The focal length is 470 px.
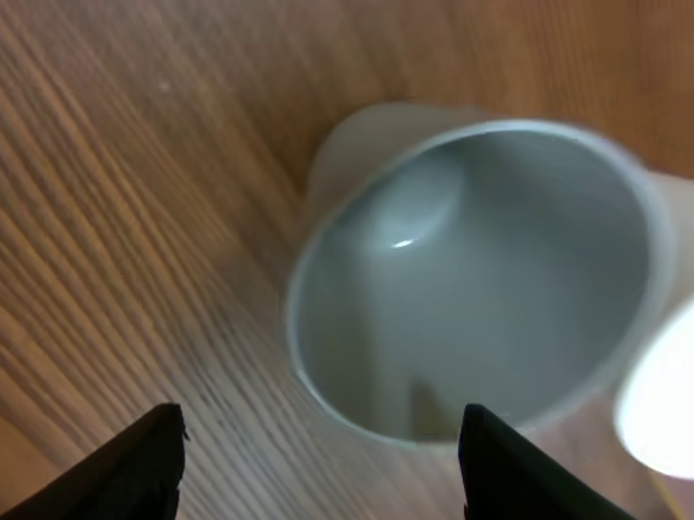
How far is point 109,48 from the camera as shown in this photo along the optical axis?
137 millimetres

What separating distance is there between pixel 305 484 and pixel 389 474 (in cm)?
4.4

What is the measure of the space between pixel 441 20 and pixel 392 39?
1.6 centimetres

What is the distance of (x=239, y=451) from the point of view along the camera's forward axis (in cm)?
22.2

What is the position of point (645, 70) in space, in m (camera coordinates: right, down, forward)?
(0.103, -0.066, 0.166)

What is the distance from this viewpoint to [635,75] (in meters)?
0.166

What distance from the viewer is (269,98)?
151 mm

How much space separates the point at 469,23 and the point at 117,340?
17.2 centimetres

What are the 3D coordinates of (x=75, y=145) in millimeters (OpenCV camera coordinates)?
(-88, -37, 148)

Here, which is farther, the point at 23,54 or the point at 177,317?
the point at 177,317

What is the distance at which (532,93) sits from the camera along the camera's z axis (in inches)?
6.44

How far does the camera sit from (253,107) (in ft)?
0.497

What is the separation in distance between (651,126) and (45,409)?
267mm

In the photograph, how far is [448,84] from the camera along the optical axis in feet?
0.518

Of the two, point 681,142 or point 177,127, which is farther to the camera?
point 681,142

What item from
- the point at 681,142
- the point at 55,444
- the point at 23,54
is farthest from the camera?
the point at 55,444

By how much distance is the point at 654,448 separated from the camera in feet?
0.407
